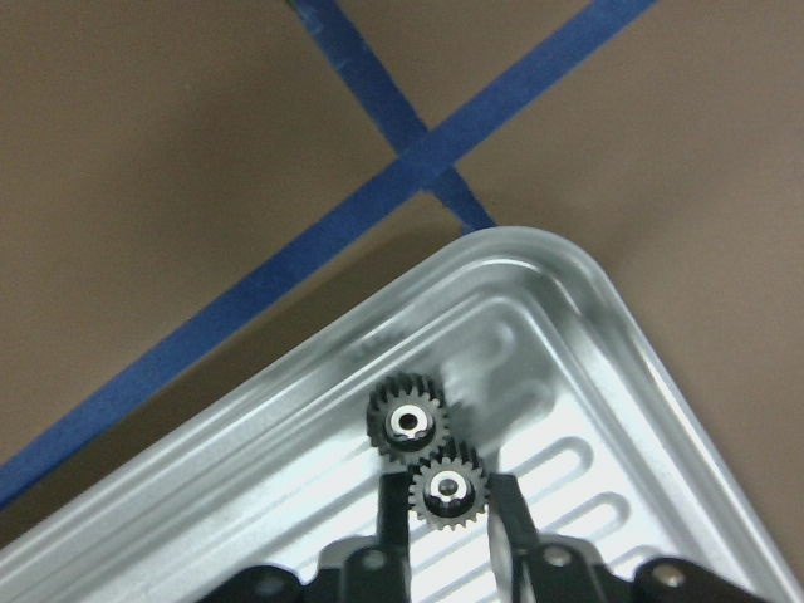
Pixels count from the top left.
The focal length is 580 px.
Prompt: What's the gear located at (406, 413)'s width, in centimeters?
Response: 2.1

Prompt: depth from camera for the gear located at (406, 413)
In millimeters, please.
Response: 148

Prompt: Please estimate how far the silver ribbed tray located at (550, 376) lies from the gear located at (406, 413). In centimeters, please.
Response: 4.0

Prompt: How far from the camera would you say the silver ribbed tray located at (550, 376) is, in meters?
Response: 0.156

